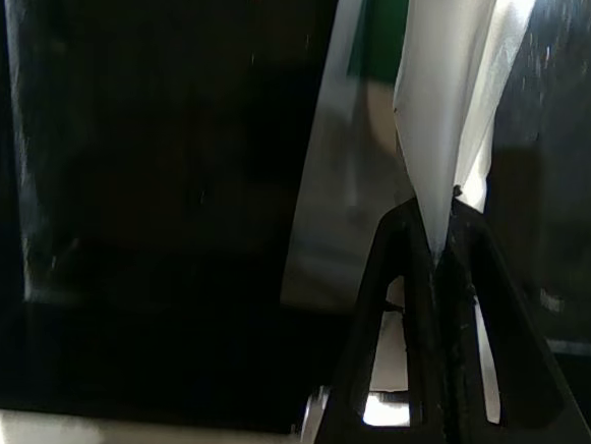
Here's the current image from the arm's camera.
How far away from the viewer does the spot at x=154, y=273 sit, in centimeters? Its depth is about 17.7 cm.
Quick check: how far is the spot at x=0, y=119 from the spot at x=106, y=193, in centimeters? approx 2.8 cm
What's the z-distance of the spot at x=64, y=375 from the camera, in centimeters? Roughly 15.8 cm from the viewpoint.
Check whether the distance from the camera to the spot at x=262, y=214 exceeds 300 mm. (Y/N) N
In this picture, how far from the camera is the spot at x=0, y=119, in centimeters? It's roughly 16.0 cm from the lens.
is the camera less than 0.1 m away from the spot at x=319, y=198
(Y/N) N
